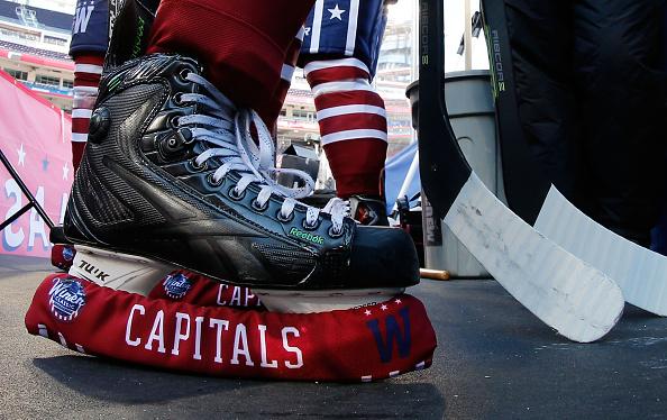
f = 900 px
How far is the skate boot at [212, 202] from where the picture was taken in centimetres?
around 67.7 cm
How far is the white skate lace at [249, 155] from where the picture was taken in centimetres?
around 73.5 cm
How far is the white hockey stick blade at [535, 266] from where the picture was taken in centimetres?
around 86.8 cm
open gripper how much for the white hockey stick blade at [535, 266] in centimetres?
around 6.2 cm
